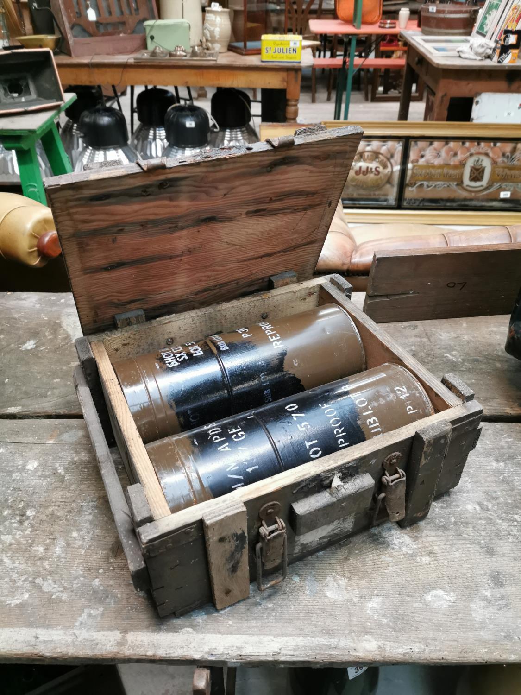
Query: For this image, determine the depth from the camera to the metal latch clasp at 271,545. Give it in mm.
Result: 1004 mm.
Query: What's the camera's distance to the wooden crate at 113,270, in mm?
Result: 1195 mm.
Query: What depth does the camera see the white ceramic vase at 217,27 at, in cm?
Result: 332.6 cm.
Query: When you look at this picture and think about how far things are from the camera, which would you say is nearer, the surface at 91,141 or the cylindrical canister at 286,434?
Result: The cylindrical canister at 286,434.
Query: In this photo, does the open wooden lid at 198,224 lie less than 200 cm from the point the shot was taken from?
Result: Yes.
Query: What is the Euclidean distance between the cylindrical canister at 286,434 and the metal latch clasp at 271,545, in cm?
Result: 15.7 cm.
